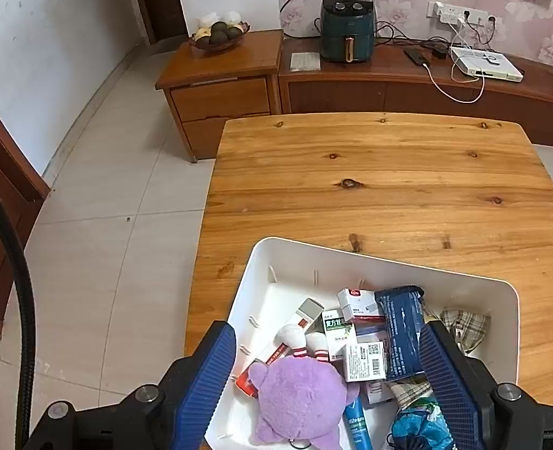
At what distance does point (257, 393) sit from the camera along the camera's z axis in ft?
1.090

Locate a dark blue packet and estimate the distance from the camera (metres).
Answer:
(401,328), 0.319 metres

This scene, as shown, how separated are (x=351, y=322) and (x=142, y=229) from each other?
1177mm

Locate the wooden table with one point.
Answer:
[376,182]

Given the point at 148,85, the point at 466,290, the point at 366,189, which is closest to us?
the point at 466,290

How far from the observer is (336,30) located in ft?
3.752

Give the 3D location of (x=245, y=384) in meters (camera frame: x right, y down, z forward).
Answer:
(-0.039, 0.176, 0.339)

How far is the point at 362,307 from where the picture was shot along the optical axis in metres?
0.349

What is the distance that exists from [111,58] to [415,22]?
2.190 meters

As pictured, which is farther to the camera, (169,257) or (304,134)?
(169,257)

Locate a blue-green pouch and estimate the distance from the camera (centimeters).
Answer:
(423,427), 24.3 centimeters

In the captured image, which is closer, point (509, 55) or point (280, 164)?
point (280, 164)

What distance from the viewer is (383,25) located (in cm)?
135.7

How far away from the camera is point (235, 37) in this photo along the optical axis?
1239 mm

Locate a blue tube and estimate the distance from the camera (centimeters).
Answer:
(357,427), 29.5 centimeters

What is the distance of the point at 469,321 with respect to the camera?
334 mm

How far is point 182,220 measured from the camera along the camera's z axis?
131.4 centimetres

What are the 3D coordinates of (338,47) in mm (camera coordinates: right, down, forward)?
(231, -732, 1198)

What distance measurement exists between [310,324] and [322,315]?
0.017 metres

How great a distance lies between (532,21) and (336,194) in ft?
5.840

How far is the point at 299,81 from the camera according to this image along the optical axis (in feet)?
4.063

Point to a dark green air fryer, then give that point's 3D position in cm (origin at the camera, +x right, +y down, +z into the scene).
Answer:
(346,26), at (24.8, -78.5, 111.2)

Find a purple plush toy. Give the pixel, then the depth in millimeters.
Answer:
[299, 398], 291 millimeters
